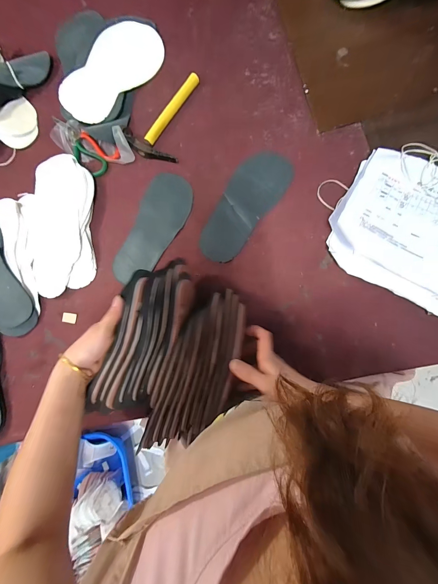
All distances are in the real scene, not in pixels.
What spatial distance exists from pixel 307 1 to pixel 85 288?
0.738m

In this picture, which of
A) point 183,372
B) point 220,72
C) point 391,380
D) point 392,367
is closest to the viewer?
point 183,372

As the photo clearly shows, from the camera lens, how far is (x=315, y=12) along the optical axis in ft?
1.690

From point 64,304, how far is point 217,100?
0.528 metres

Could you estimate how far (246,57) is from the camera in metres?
0.532

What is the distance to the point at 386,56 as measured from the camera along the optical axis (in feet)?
1.621

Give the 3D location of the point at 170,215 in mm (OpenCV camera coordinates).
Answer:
(-98, -154, 511)

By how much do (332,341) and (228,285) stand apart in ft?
0.699

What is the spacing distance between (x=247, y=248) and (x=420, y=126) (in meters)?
0.381

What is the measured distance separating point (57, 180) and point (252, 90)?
1.452ft

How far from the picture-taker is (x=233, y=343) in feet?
1.273

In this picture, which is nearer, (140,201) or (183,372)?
(183,372)

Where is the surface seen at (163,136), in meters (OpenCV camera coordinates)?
(-0.116, -0.324, 0.529)

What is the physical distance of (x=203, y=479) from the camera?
202 millimetres

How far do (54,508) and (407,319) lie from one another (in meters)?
0.572

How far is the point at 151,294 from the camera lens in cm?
40.2

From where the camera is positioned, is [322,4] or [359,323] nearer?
[359,323]

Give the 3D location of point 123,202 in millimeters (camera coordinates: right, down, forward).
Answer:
(-199, -186, 526)

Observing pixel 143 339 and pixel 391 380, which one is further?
pixel 391 380

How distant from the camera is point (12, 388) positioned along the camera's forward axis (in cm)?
51.8

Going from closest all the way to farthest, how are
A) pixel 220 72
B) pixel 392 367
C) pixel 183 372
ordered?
pixel 183 372 < pixel 392 367 < pixel 220 72

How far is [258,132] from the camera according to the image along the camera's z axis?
1.661ft

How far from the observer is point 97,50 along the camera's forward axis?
532 millimetres
